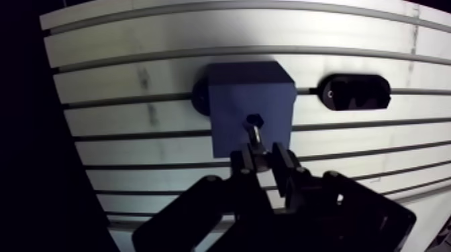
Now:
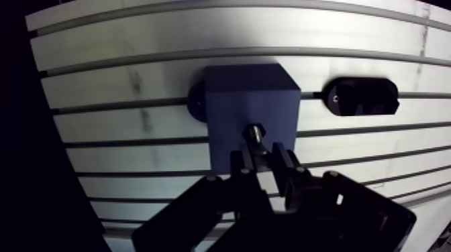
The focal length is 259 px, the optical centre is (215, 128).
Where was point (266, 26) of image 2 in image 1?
[264, 27]
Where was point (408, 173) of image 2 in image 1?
[403, 168]
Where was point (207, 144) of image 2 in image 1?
[210, 137]
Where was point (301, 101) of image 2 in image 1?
[297, 97]
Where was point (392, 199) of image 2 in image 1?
[390, 194]
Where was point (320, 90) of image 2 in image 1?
[315, 86]
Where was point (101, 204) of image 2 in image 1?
[107, 197]
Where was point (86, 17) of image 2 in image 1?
[97, 18]
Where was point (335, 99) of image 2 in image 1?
[330, 94]
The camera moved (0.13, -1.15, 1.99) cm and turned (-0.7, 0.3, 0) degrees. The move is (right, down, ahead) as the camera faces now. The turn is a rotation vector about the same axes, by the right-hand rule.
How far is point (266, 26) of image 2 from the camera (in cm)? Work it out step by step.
In image 1: (264, 27)
Lens distortion: too large to triangulate
Depth by eye ≈ 23.1 cm
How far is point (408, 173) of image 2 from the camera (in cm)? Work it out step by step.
In image 1: (403, 168)
Lens distortion: too large to triangulate
Depth by eye ≈ 34.1 cm
